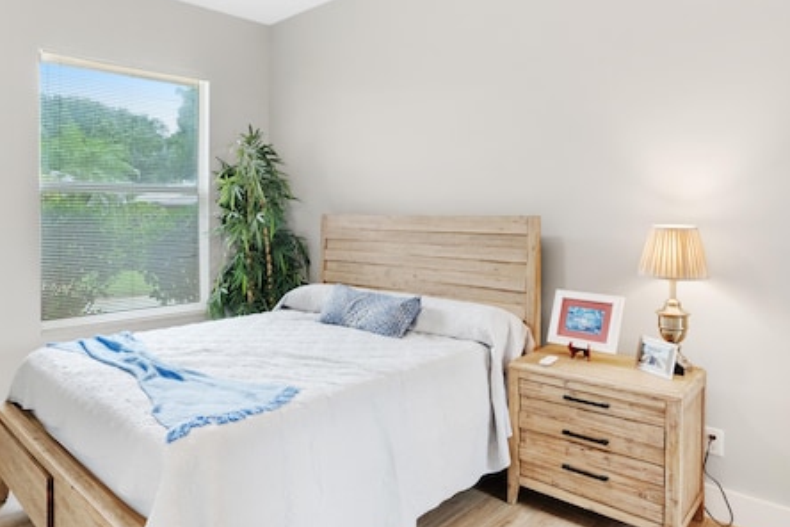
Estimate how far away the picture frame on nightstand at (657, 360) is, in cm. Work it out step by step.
Endpoints: (638, 353), (676, 361)
Physical size ~ 16.4 cm
Size in pixels = sqrt((676 - 638)**2 + (361 - 353)**2) = 39 px
Focal length ~ 590 px
Depth = focal length * physical size / size in pixels = 590 * 16.4 / 39 = 248.1 cm
